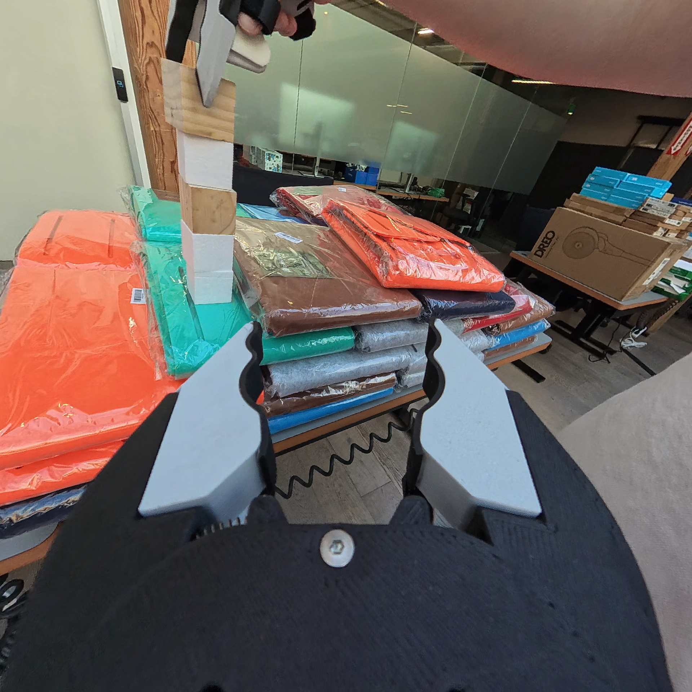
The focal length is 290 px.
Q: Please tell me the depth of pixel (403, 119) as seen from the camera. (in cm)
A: That's 279.6 cm.
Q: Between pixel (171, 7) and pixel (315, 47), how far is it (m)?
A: Around 2.660 m.
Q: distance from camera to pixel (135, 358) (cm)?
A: 35.3 cm, roughly.
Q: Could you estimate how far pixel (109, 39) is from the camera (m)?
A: About 1.604 m.
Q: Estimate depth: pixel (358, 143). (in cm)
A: It's about 273.4 cm away.
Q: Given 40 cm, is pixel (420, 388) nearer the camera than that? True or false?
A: False
